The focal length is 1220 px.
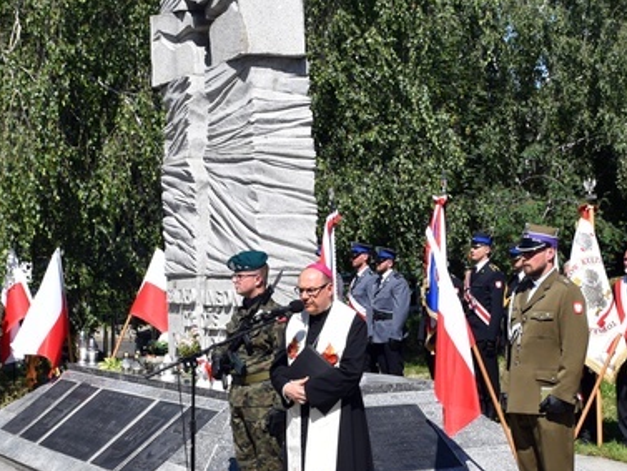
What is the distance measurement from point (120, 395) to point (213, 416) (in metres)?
2.15

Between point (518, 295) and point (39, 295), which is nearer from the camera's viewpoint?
point (518, 295)

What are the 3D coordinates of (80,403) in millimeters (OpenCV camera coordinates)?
(-2205, 1604, 11869)

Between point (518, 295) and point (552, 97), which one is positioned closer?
point (518, 295)

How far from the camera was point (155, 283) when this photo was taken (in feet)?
42.6

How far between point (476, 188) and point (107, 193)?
10916mm

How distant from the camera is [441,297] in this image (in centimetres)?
875

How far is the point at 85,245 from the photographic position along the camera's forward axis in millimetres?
17702

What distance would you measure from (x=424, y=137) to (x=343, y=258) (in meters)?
2.96

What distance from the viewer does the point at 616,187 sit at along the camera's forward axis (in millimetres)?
28073

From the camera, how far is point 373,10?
19.7m

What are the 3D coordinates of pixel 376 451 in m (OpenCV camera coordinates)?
(0.48, 1.65, 9.26)

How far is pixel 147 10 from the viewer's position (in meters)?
17.1

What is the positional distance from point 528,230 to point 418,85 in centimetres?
1237

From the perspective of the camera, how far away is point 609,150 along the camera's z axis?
27.6m

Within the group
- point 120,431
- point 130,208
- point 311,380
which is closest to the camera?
point 311,380

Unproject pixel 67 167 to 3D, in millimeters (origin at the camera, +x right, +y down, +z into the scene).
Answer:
(-3240, -898, 16639)

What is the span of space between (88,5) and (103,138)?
5.83ft

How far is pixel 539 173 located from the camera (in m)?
26.5

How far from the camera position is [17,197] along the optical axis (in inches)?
604

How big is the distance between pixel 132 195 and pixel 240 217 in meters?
6.23

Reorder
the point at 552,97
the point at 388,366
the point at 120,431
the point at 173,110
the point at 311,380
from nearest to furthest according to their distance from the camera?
the point at 311,380
the point at 120,431
the point at 173,110
the point at 388,366
the point at 552,97

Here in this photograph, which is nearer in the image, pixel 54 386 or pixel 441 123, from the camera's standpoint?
pixel 54 386
